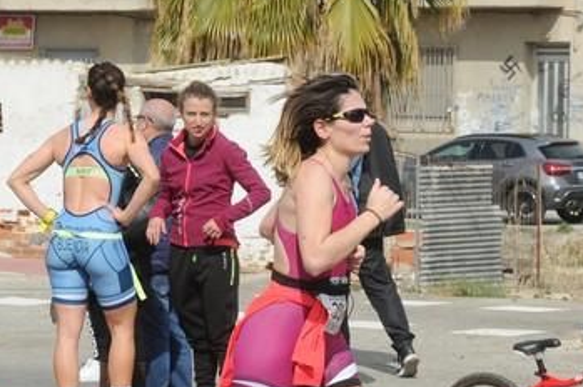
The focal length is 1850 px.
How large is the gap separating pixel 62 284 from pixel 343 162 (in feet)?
10.4

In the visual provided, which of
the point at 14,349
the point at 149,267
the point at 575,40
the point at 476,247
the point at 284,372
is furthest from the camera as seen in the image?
the point at 575,40

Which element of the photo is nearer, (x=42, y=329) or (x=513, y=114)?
(x=42, y=329)

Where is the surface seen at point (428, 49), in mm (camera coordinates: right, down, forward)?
(3123, -3291, 42379)

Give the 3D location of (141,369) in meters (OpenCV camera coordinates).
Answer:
(-0.83, 0.97, 10.20)

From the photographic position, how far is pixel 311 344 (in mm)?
6391

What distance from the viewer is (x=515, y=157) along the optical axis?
34.2 m

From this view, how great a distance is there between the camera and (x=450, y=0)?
80.6ft

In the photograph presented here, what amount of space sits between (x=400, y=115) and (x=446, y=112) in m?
1.07

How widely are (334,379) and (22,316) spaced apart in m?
12.2

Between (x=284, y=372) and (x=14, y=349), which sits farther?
(x=14, y=349)

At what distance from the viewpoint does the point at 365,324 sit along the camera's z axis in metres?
17.1

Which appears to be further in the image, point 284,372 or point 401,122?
point 401,122

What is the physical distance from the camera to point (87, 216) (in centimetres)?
938

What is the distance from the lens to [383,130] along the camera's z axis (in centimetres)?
1225

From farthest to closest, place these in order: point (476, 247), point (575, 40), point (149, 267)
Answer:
point (575, 40) → point (476, 247) → point (149, 267)

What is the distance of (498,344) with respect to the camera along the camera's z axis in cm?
1574

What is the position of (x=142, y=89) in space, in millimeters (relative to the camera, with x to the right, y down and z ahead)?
(-1862, -1306, 23292)

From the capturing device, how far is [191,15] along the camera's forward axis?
2417 centimetres

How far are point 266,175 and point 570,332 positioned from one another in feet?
23.9

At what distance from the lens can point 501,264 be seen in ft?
72.1

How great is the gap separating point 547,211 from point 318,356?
2796 centimetres

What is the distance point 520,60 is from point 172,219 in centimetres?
3211
